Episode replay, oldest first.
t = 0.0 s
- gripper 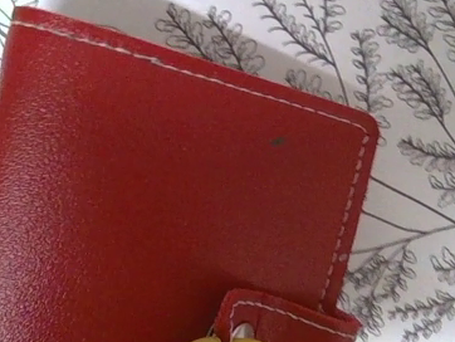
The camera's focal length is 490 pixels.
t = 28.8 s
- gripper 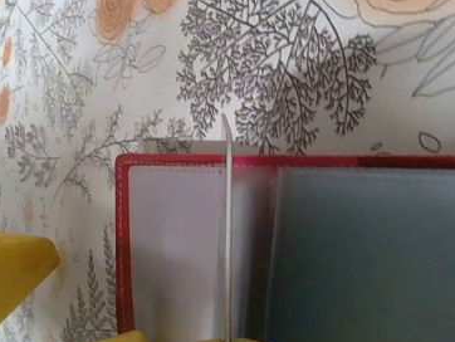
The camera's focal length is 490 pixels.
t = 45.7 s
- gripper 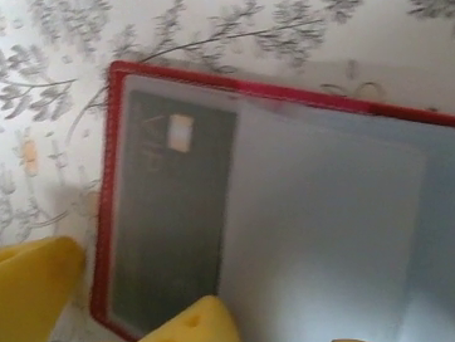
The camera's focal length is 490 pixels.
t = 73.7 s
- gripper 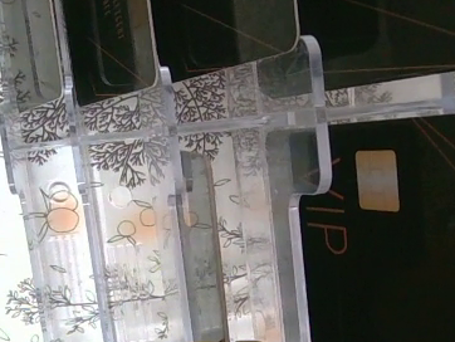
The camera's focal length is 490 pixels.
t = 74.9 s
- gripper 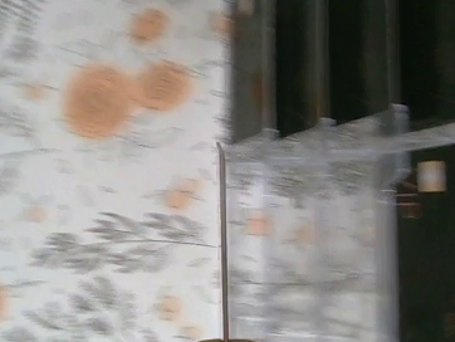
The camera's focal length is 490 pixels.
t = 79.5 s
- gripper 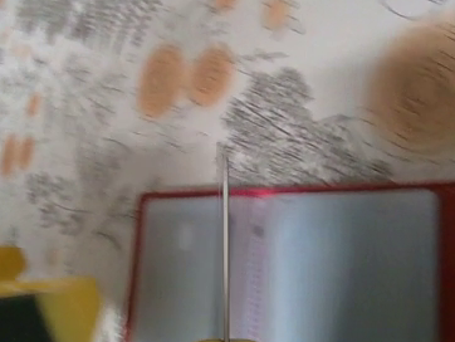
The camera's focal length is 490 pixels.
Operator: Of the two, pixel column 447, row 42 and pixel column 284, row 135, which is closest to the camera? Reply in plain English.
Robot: Weighing pixel column 447, row 42 against pixel column 284, row 135 for camera distance, the nearer is pixel column 447, row 42.
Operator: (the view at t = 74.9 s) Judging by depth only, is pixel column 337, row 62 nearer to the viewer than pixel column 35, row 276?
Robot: yes
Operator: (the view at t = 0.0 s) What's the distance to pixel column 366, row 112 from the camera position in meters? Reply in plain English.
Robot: From the lens, pixel column 366, row 112 is about 0.105 metres away.
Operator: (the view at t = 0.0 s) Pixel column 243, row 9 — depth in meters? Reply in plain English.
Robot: From where the picture was taken, pixel column 243, row 9 is about 0.106 metres away.
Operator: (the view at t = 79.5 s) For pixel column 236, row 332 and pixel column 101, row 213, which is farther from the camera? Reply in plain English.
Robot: Seen from the camera, of pixel column 236, row 332 and pixel column 101, row 213 the further one is pixel column 101, row 213.
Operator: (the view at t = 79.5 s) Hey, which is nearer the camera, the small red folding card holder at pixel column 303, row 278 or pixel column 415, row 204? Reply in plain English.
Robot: Comparing the small red folding card holder at pixel column 303, row 278 with pixel column 415, row 204, the nearer to the camera is pixel column 415, row 204.
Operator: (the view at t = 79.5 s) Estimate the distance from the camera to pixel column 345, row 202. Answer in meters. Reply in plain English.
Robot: Relative to the camera, pixel column 345, row 202 sits at a depth of 0.159 metres.
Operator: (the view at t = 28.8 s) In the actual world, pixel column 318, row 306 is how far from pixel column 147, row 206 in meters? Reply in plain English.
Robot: The straight-line distance between pixel column 318, row 306 and pixel column 147, row 206 is 0.070 metres.
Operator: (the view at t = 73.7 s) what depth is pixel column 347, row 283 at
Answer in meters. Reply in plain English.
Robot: The picture puts pixel column 347, row 283 at a depth of 0.097 metres.
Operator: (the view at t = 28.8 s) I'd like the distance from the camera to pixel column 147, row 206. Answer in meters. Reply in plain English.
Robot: The z-distance from the camera to pixel column 147, row 206 is 0.156 metres.
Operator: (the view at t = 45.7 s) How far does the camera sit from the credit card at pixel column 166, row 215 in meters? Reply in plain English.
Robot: The depth of the credit card at pixel column 166, row 215 is 0.167 metres.
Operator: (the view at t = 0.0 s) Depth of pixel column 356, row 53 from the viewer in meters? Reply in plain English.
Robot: In camera coordinates, pixel column 356, row 53 has a depth of 0.111 metres.
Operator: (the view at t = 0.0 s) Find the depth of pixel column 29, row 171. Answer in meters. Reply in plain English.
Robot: Pixel column 29, row 171 sits 0.091 metres from the camera.
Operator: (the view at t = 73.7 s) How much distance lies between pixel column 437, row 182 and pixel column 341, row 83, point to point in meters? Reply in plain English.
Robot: The distance of pixel column 437, row 182 from pixel column 341, row 83 is about 0.025 metres.
